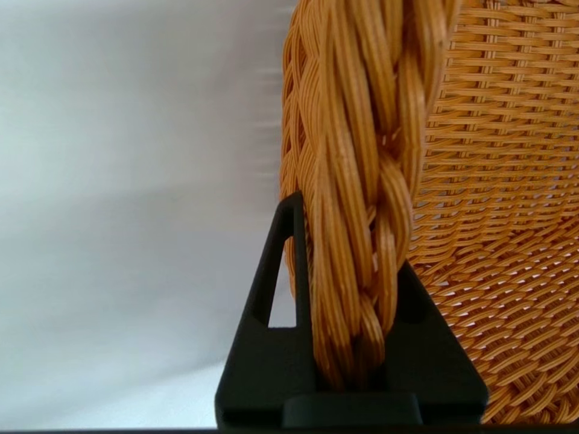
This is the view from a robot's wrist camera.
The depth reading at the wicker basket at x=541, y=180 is 19.8 centimetres.
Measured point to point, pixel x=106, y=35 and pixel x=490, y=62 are 14.5 centimetres apart.
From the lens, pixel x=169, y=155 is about 14.6 centimetres away.
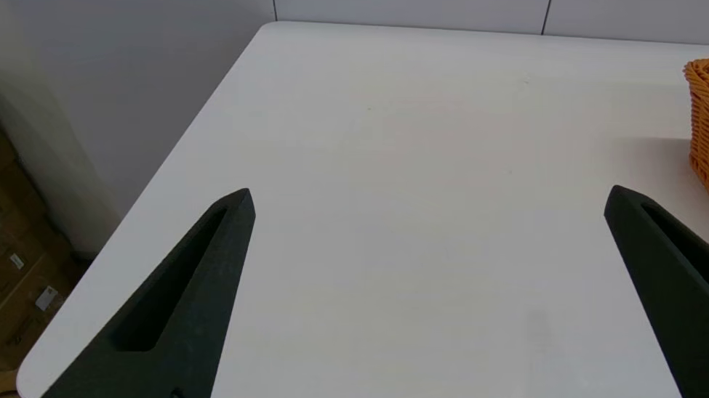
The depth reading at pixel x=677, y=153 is 45.7 centimetres.
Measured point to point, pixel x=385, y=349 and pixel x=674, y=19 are 65.6 centimetres apart.
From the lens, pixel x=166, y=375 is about 7.3 centimetres away.
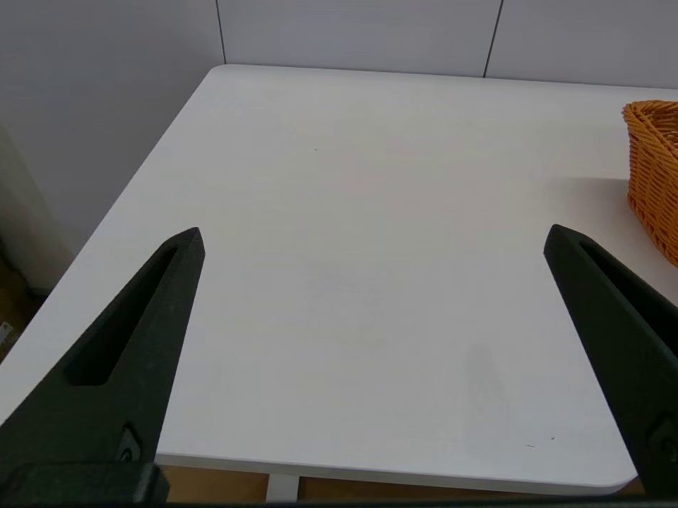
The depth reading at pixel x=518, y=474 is 26.5 centimetres.
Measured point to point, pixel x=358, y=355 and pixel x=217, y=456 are 11.2 centimetres apart.
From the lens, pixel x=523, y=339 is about 33.8 centimetres away.
